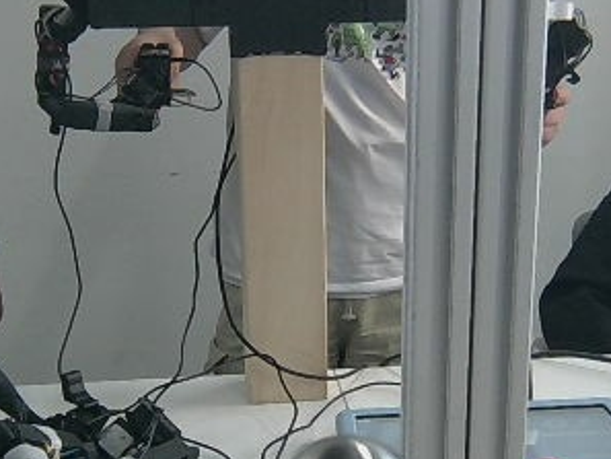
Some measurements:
1. What's the additional depth of the spot at pixel (299, 229) compared with the spot at pixel (505, 336), in cm? Leave out the unit.
60.3
2. I want to know how far the spot at pixel (305, 206) is from the camera. Measure in cm. Leave out the unit.
108.3
3. Give the depth of the spot at pixel (461, 155) relative to the camera. Measure in cm. Leave out the unit.
46.6
4. How far from the spot at pixel (305, 206) is the spot at pixel (142, 56), in cm? Leave out the unit.
25.4
